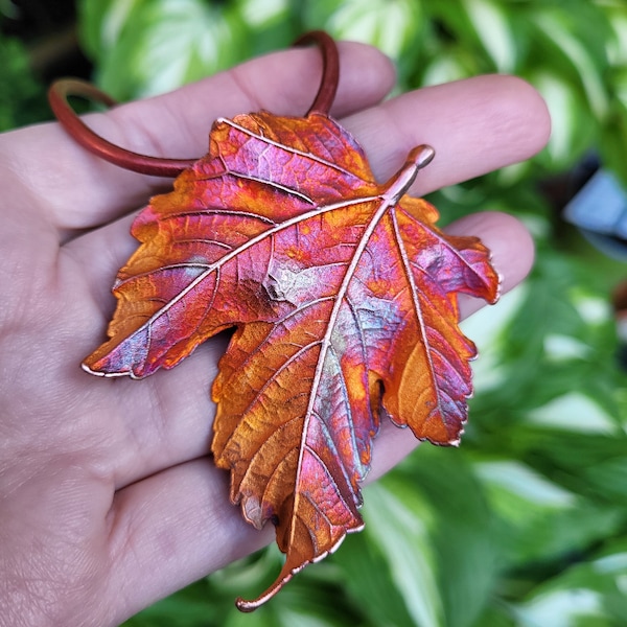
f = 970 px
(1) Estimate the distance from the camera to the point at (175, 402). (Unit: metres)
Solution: 0.165 metres
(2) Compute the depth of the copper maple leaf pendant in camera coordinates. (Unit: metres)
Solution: 0.160 metres
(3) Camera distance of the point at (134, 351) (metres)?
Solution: 0.152 metres
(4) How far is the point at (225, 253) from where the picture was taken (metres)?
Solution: 0.159 metres
